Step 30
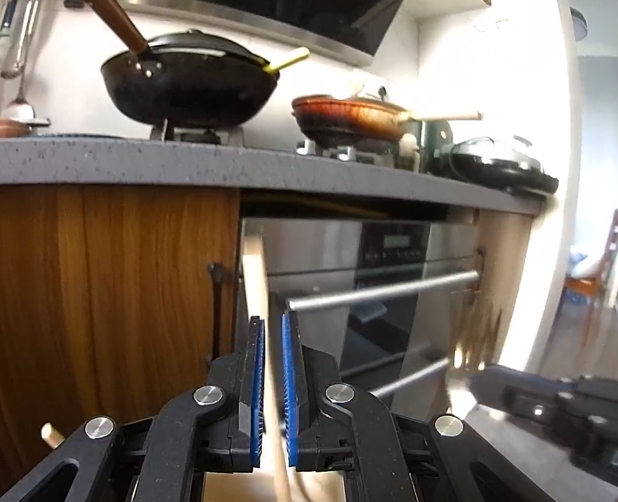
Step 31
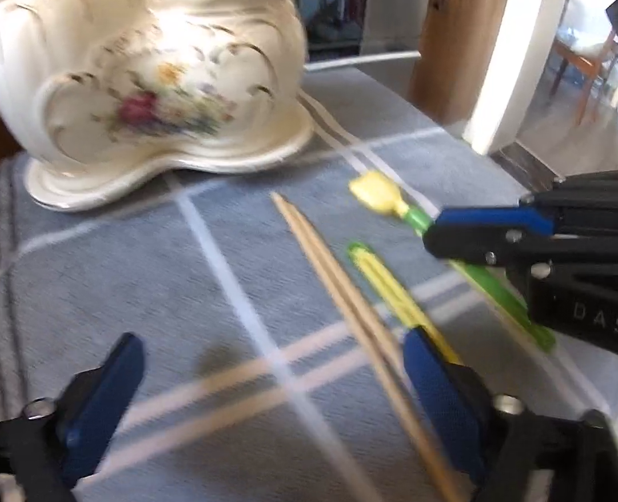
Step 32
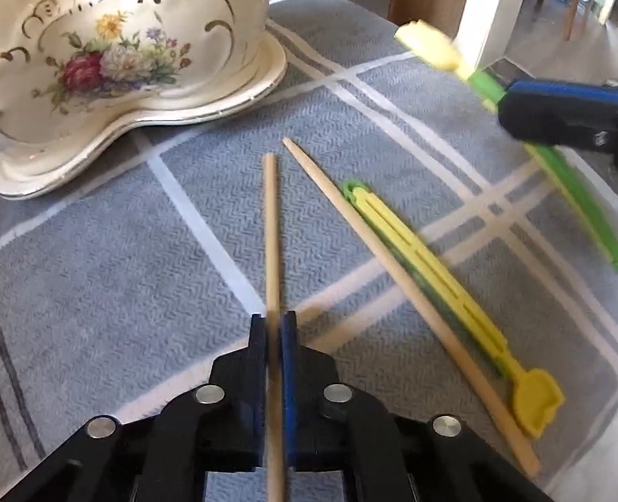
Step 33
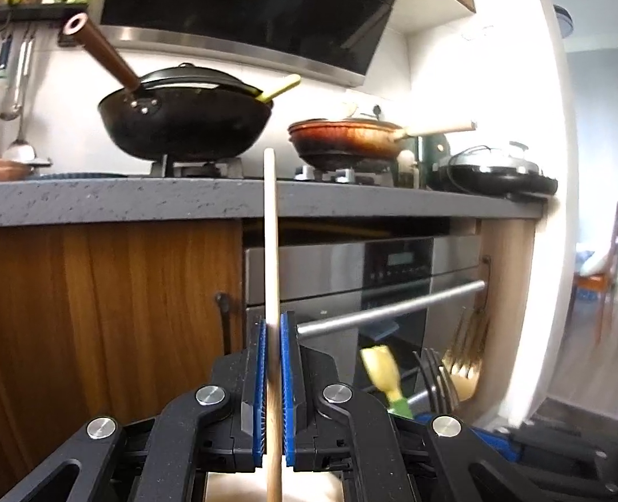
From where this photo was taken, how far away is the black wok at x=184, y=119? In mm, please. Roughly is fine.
The range from the camera to the black wok at x=184, y=119 is 526 millimeters.
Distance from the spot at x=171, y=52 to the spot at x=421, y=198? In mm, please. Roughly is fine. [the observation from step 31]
The distance from the spot at x=421, y=198 to the spot at x=171, y=52 is 166 millimeters.
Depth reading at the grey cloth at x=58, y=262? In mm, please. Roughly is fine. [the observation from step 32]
The grey cloth at x=58, y=262 has a depth from the camera of 138 millimeters.
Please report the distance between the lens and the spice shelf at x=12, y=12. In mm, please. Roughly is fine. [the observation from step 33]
From the lens, the spice shelf at x=12, y=12 is about 467 millimeters away.
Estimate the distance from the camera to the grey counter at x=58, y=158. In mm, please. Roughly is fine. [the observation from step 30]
The grey counter at x=58, y=158 appears at a camera distance of 264 millimeters.
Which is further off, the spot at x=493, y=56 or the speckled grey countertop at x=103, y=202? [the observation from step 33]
Looking at the spot at x=493, y=56 and the speckled grey countertop at x=103, y=202, the one further back is the spot at x=493, y=56.
